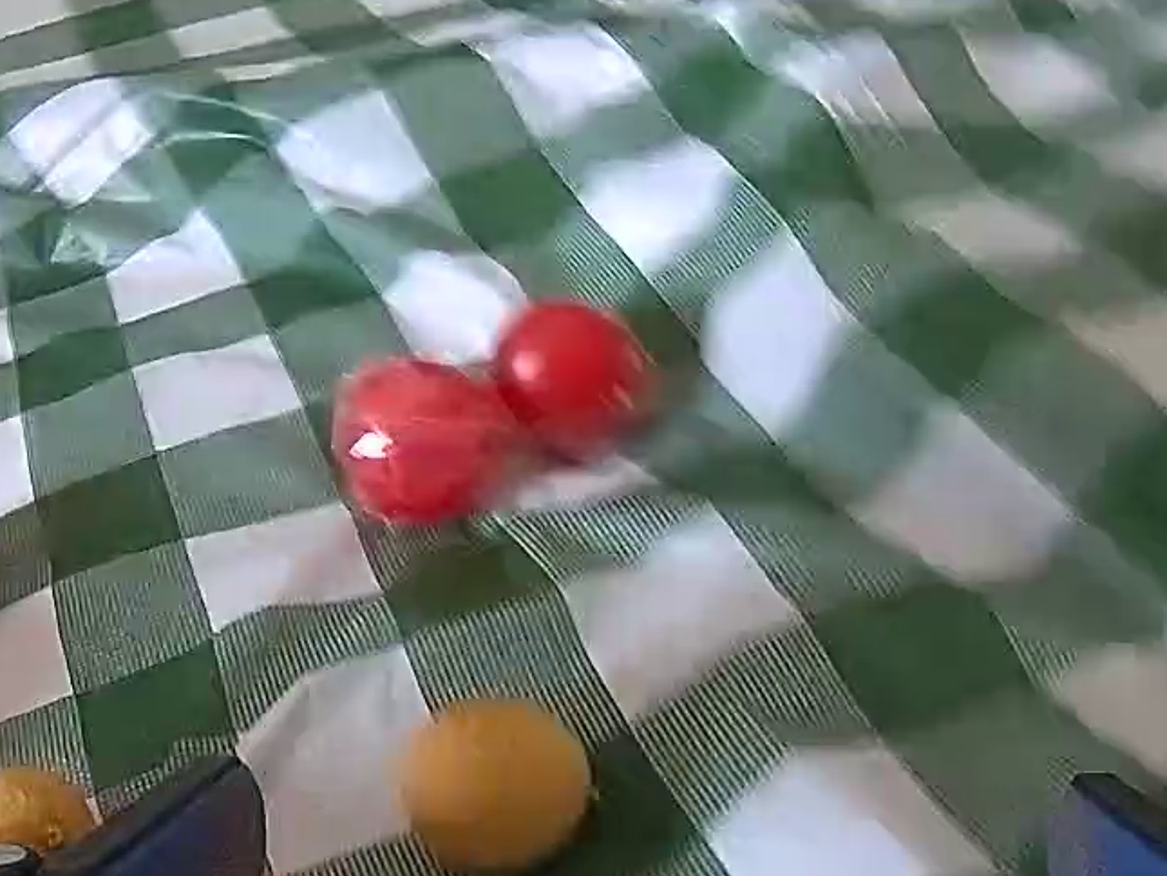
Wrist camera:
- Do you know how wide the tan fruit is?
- 27 millimetres.
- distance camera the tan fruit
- 182 millimetres.
